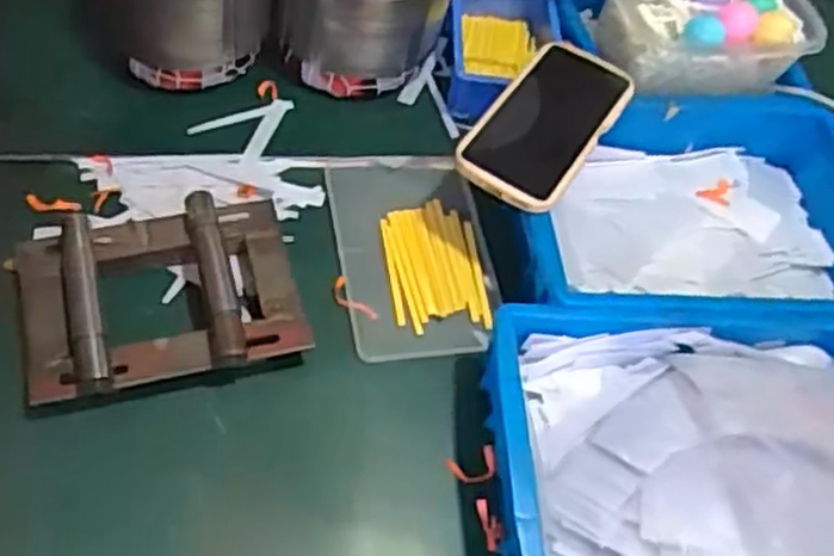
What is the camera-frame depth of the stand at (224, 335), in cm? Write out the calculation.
Edge pixels: (19, 322), (291, 267)
Physical size across the line of sight ≈ 20.2 cm
Size in the image = √((291 − 19)² + (322 − 267)²) = 278 px
Focal length ≈ 870 px
Depth = focal length × physical size ÷ size in the image = 870 × 20.2 ÷ 278 = 63.2 cm
